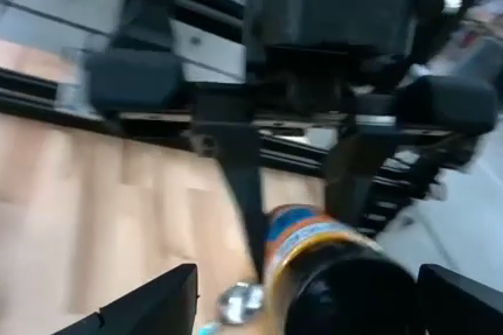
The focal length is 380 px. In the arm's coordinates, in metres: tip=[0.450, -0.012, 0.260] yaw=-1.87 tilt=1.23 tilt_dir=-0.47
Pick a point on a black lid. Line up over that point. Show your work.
Black lid: at (349, 320)
Spot straight below the gripper: (311, 278)
Error right in the image ≈ 0.011 m
Error up in the image ≈ -0.010 m
Image right, in the arm's axes = (cos(yaw), sin(yaw)) = (cos(-1.87), sin(-1.87)) = (-0.295, -0.956)
Image up, in the arm's axes = (-sin(yaw), cos(yaw)) = (0.956, -0.295)
Move = error right × image right + error up × image up = 0.011 × (-0.295, -0.956) + (-0.010) × (0.956, -0.295) = (-0.013, -0.008) m
New position = tip + move = (0.450, -0.012) + (-0.013, -0.008) = (0.437, -0.020) m
Length of the move = √((-0.013)² + (-0.008)²) = 0.015 m
Lined up before moving (within 0.02 m)? 0.015 < 0.02, so yes
